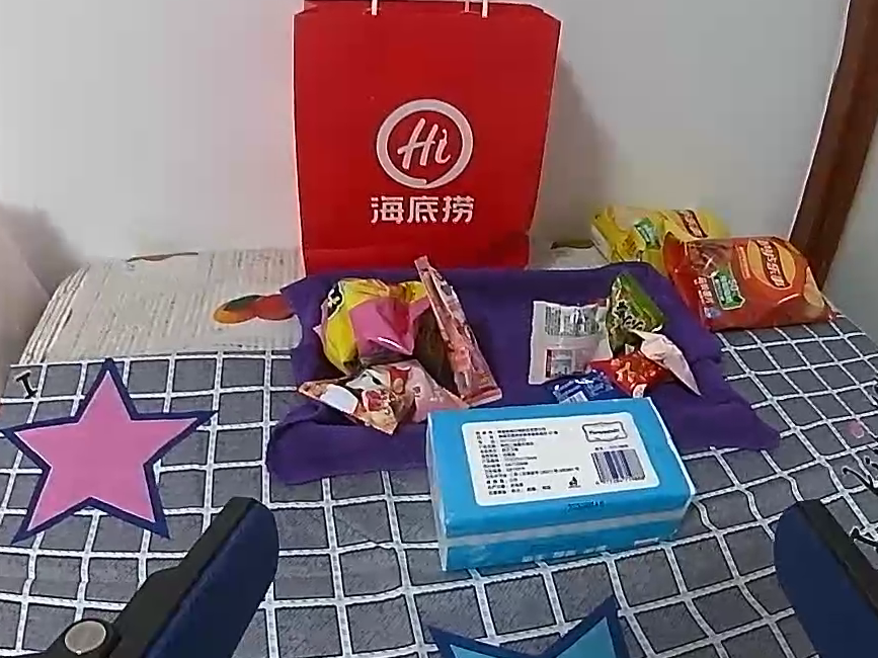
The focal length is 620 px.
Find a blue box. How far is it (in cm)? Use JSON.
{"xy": [545, 478], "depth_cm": 36.2}
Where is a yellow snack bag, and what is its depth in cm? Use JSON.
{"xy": [624, 232], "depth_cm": 67.5}
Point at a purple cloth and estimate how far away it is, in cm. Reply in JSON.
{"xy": [314, 441], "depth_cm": 39.7}
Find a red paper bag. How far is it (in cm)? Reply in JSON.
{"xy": [421, 103], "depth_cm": 49.8}
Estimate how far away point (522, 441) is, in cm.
38.2
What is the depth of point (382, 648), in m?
0.311
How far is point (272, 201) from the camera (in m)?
0.625
